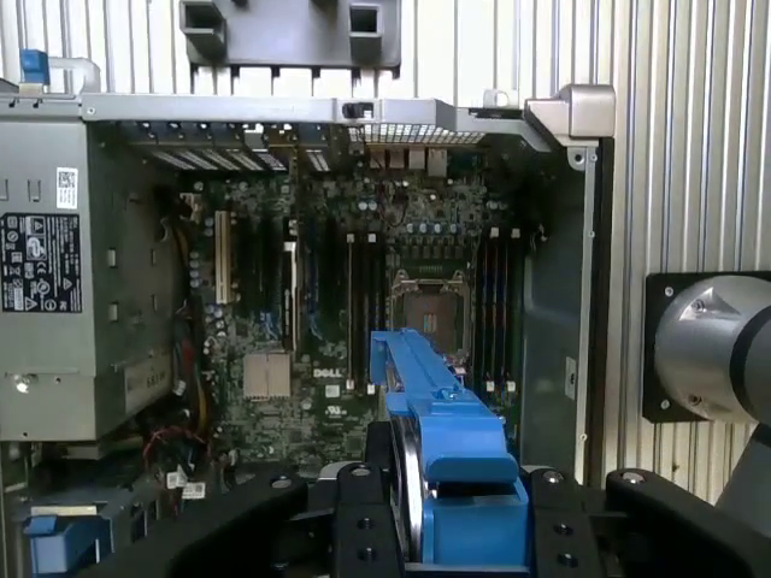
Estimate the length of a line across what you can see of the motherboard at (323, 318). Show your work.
Actual span ≈ 30.9 cm
Endpoints: (202, 327), (519, 304)
Span in pixels = √((519 - 202)² + (327 - 304)²) = 318 px
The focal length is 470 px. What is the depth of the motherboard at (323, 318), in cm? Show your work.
Depth = focal length · actual span / span in pixels = 470 · 30.9 / 318 = 45.7 cm
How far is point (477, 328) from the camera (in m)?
0.464
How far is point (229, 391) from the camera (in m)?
0.459
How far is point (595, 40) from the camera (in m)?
0.471
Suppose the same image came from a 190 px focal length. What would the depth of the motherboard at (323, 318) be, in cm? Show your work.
Depth = focal length · actual span / span in pixels = 190 · 30.9 / 318 = 18.5 cm
